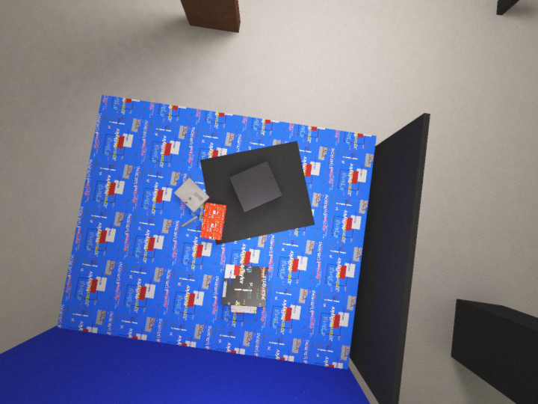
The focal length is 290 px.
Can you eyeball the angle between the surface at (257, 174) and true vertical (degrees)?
~90 degrees
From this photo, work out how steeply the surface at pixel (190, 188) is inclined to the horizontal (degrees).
~0 degrees
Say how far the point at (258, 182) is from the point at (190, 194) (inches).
~11 inches
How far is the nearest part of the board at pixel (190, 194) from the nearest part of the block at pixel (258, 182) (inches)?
~4 inches
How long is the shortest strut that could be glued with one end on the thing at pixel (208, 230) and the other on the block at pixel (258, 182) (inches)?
~2 inches
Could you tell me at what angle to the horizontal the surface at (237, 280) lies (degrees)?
~19 degrees
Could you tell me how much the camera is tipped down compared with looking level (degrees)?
~86 degrees
